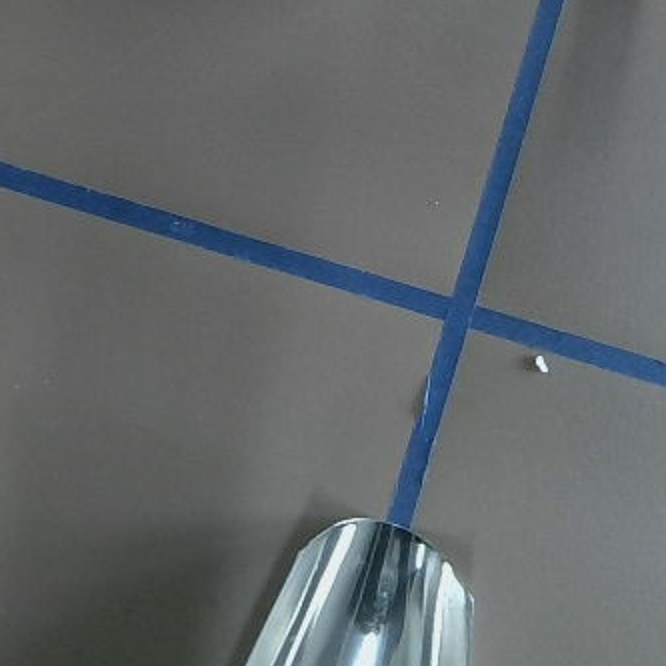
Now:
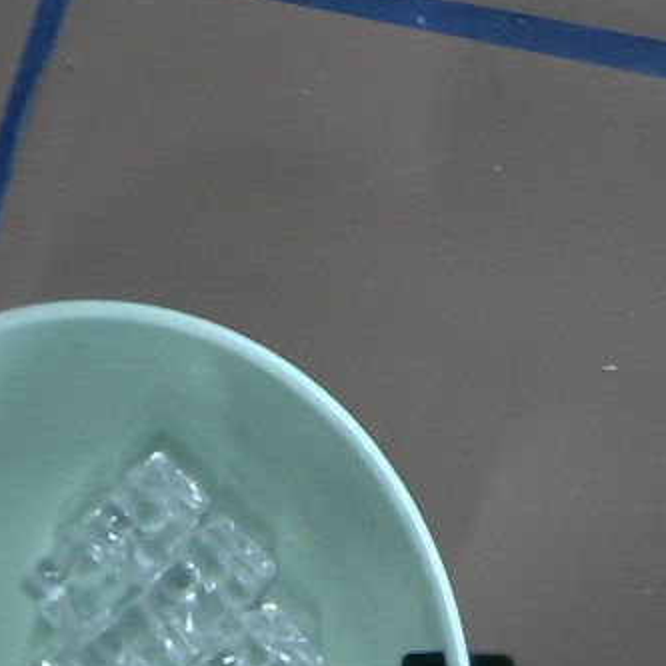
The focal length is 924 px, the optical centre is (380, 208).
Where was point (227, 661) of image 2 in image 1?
out of view
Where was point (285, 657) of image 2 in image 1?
out of view
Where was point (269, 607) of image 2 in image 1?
out of view
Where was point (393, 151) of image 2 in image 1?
out of view
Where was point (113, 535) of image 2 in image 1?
out of view
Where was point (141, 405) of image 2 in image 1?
out of view
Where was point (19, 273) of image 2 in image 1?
out of view
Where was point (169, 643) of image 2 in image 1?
out of view
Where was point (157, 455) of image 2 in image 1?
out of view
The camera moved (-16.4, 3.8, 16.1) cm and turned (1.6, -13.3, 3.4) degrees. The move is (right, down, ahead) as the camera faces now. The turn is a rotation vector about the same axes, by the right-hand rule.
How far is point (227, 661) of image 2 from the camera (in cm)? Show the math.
Same point in image 1: out of view, so can't triangulate
Depth ≈ 21.0 cm
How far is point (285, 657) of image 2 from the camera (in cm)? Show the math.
Same point in image 1: out of view, so can't triangulate
Depth ≈ 21.0 cm
